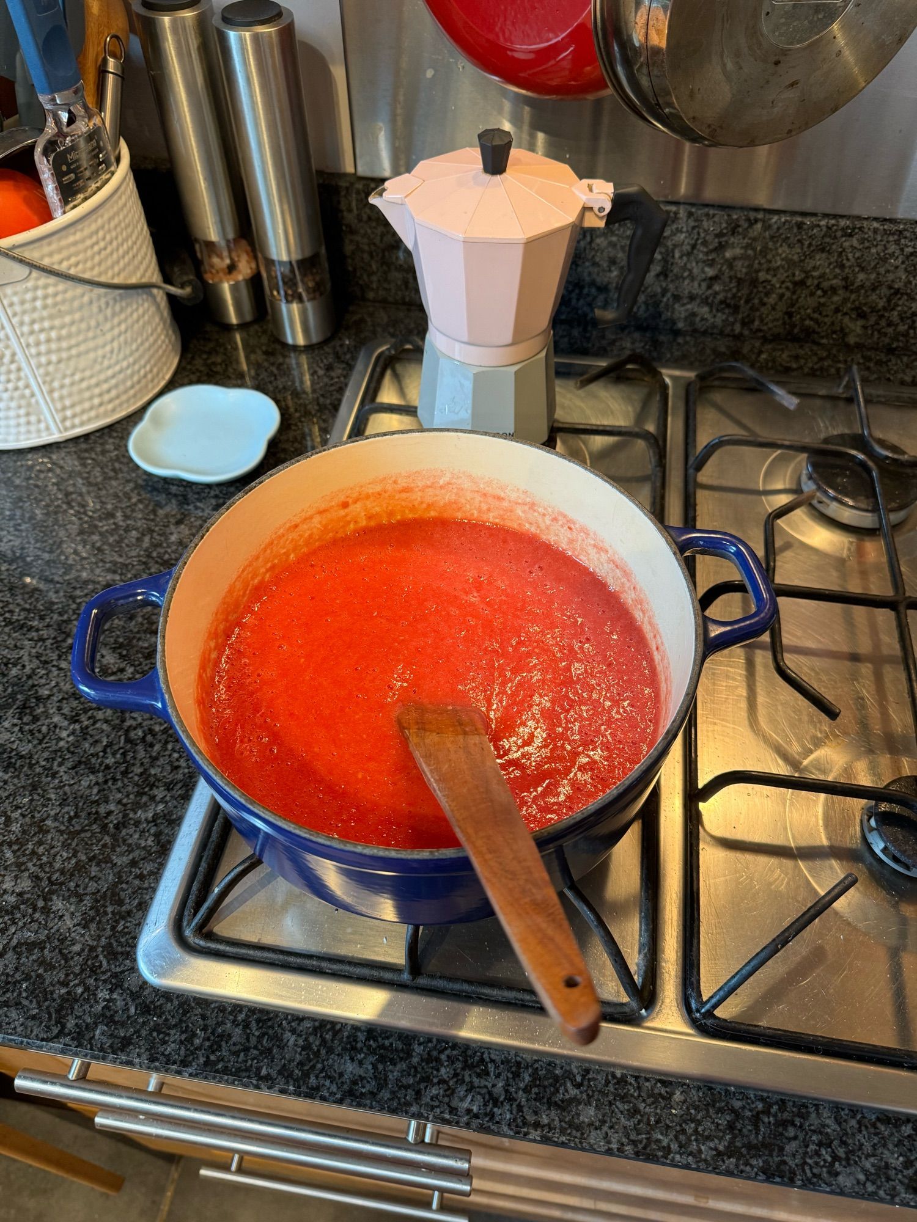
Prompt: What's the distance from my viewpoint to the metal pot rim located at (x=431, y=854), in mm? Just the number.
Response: 539

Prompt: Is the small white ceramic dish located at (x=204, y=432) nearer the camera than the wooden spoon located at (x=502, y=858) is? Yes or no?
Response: No.

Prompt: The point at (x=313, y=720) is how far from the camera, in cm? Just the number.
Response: 71

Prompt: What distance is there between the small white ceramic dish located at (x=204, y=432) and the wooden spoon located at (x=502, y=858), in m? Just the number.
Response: 0.50

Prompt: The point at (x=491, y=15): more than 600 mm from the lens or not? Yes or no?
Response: Yes.

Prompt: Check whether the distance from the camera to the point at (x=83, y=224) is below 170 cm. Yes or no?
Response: Yes.

